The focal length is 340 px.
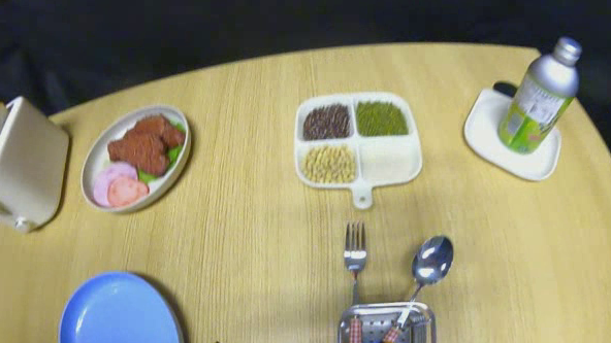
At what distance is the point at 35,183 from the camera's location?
43.2 centimetres

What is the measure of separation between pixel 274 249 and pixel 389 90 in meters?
0.315

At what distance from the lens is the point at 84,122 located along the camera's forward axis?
612 millimetres

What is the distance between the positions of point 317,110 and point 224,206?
199 mm

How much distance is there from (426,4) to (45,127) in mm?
758

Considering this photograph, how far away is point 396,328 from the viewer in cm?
28.0

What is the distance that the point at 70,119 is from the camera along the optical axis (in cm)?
63.4

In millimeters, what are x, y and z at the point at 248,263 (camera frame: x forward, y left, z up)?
(366, 65, -118)

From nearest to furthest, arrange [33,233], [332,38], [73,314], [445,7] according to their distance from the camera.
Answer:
[73,314] → [33,233] → [445,7] → [332,38]

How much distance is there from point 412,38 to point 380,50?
0.490 feet

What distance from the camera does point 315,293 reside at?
0.333 m

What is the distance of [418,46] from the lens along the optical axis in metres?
0.544

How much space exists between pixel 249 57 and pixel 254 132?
329mm

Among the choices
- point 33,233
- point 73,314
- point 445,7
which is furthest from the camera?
point 445,7

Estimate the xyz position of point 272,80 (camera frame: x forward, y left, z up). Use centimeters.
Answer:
(54.7, 5.3, 17.6)

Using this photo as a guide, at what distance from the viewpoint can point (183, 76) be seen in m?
0.618

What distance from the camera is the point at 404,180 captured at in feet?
1.255

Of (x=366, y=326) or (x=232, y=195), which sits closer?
(x=366, y=326)

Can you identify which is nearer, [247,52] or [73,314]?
[73,314]

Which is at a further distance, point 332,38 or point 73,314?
point 332,38

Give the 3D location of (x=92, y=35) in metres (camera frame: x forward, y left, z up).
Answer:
(0.607, 0.479, 0.382)

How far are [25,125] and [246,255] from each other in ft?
1.567

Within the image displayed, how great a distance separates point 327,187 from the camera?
0.406 meters
